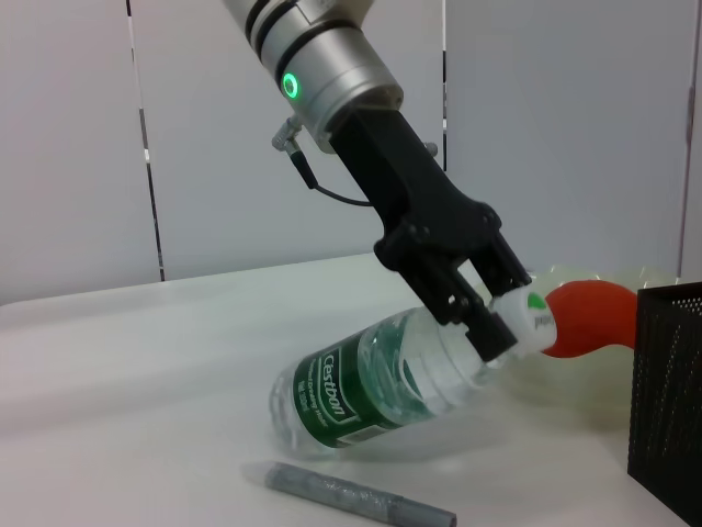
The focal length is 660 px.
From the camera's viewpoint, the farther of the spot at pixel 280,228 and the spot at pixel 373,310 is the spot at pixel 280,228.
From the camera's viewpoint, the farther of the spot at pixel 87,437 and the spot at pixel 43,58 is the spot at pixel 43,58.
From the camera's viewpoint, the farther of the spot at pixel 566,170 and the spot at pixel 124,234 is the spot at pixel 124,234.
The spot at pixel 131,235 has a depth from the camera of 84.0 cm.
